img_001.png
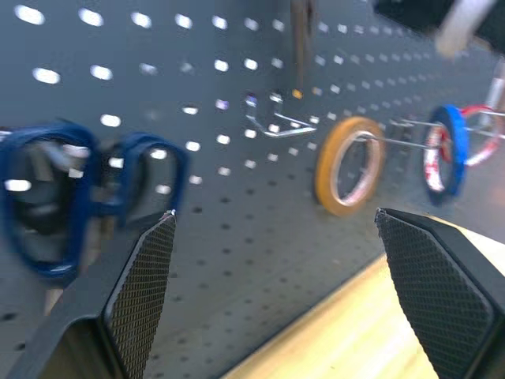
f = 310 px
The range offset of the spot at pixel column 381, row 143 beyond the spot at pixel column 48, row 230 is 0.180 metres.
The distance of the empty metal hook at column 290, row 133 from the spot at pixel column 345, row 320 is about 0.259 metres.
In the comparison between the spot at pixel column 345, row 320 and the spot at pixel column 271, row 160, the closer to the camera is the spot at pixel column 271, row 160.
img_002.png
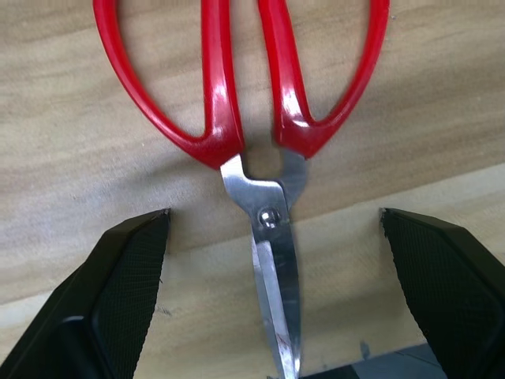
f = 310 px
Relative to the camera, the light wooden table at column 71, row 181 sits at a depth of 0.103 metres.
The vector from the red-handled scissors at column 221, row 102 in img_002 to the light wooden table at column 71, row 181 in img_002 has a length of 0.057 metres.
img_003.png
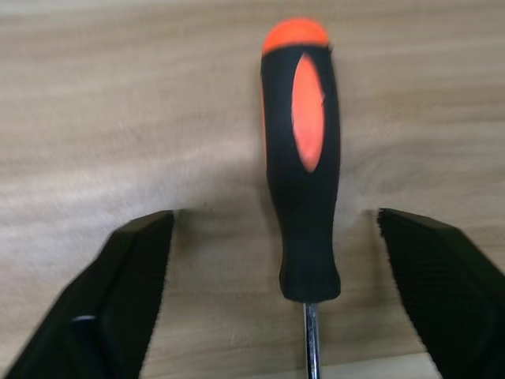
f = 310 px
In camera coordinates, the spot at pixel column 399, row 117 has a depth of 0.114 metres.
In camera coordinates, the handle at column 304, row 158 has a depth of 0.092 metres.
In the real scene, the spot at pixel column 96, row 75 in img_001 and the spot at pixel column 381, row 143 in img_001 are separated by 0.272 metres, point to point.
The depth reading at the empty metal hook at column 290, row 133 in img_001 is 0.238 metres.
